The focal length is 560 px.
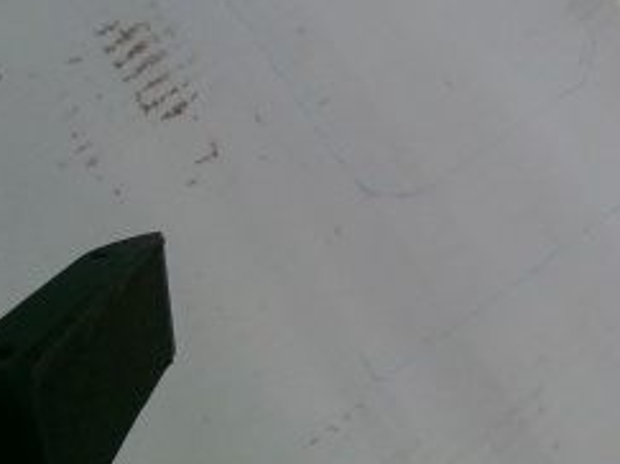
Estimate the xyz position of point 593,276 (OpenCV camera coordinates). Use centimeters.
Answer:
(16.1, 2.5, 30.0)

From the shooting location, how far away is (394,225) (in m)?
0.310

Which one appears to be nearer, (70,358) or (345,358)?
(70,358)

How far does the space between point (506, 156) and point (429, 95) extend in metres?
0.058

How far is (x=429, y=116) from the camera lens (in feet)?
1.049

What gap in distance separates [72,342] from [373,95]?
0.914 ft

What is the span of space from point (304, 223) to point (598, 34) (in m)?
0.216

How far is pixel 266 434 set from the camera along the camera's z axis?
29.4cm

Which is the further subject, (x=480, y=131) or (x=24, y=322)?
(x=480, y=131)

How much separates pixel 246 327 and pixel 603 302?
199 millimetres

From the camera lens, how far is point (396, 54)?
12.87 inches

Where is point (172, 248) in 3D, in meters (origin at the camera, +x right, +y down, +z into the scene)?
(-0.074, 0.009, 0.313)

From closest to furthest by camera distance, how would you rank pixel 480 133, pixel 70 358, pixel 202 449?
pixel 70 358 → pixel 202 449 → pixel 480 133

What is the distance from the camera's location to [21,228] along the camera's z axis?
1.044ft

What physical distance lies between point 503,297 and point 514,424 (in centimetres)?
6.8

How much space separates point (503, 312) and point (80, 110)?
0.265 metres

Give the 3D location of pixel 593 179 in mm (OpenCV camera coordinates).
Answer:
(166, -31, 309)

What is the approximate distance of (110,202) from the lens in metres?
0.318

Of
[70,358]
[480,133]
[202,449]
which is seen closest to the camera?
[70,358]

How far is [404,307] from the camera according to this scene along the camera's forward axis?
0.990 ft

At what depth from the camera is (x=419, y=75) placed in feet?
1.064

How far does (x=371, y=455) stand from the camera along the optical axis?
290 mm

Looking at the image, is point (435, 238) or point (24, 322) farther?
point (435, 238)
